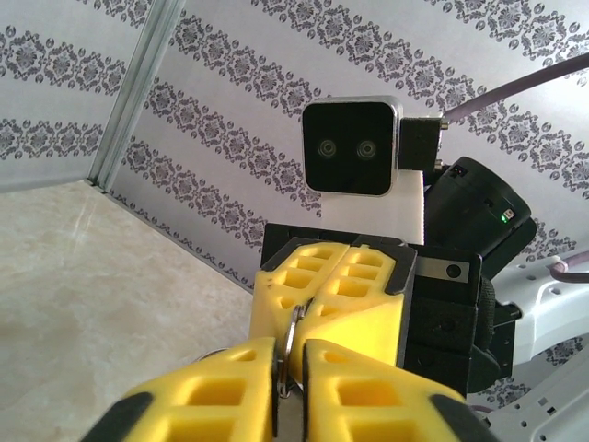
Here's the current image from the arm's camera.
The camera is separated from the spot at pixel (51, 413) by thirty-three centimetres.
In this image, the depth of the spot at pixel (302, 288) is roughly twelve centimetres.
Of the spot at pixel (271, 350) and the spot at pixel (409, 351), the camera is farther from the spot at pixel (409, 351).
Straight-line distance, the spot at pixel (51, 413) to the spot at pixel (129, 318): fifteen centimetres.
The range from the camera to the spot at pixel (491, 354) is twenty-five centimetres.
The camera's distance to the spot at pixel (22, 351) comes out to thirty-six centimetres.
A string stretched from the spot at pixel (302, 288) to the spot at pixel (271, 350) would measure four centimetres.
The camera's distance to the spot at pixel (129, 318) comes out to forty-seven centimetres.
